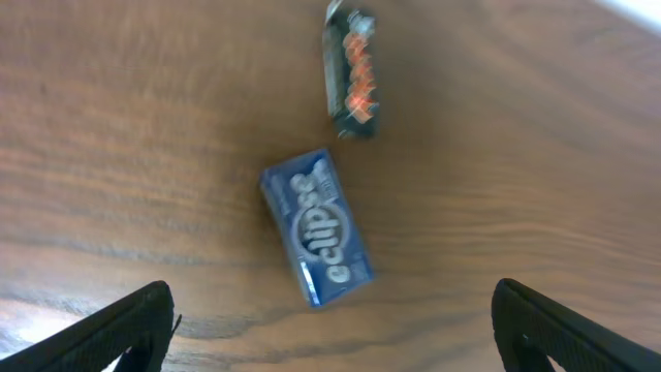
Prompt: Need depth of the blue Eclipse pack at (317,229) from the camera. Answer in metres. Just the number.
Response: 0.177

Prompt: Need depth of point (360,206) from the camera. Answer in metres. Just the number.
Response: 0.212

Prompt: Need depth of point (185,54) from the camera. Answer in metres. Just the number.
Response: 0.191

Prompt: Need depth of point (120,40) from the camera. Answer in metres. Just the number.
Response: 0.182

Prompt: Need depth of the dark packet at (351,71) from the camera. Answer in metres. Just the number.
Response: 0.201

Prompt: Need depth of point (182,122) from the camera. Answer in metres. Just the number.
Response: 0.187

